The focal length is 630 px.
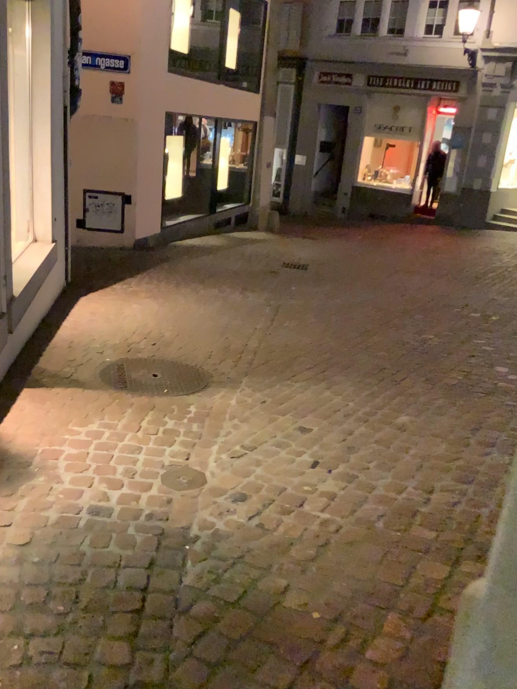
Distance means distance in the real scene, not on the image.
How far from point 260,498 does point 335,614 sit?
716mm

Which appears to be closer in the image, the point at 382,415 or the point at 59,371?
the point at 382,415

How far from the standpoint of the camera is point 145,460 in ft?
9.11

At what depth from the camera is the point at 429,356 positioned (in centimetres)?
441

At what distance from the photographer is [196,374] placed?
3.92 meters

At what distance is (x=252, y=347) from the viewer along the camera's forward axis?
179 inches

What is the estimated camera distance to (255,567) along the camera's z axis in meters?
2.09

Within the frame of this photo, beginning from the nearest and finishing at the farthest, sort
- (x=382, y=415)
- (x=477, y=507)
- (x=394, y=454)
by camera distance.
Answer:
(x=477, y=507), (x=394, y=454), (x=382, y=415)

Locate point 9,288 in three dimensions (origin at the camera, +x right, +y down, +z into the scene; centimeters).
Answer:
(-138, -31, 349)

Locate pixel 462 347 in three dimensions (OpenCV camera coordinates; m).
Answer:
(1.50, 0.02, 4.60)

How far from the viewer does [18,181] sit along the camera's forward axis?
4.69 m

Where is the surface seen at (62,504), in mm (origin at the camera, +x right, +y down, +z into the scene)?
(-731, 598, 2359)

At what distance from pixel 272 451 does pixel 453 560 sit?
104 centimetres

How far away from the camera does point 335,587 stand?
1.98 metres

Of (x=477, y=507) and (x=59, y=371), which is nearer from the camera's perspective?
(x=477, y=507)

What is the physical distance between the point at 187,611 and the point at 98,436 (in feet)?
4.10

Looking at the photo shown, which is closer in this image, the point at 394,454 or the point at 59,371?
the point at 394,454

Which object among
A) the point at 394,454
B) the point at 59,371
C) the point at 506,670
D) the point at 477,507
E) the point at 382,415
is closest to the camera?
the point at 506,670

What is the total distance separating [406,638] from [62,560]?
42.8 inches

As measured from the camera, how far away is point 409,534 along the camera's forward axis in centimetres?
226

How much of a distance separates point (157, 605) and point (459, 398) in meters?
2.29

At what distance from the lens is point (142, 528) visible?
2.28 meters

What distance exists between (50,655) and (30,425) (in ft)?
4.90
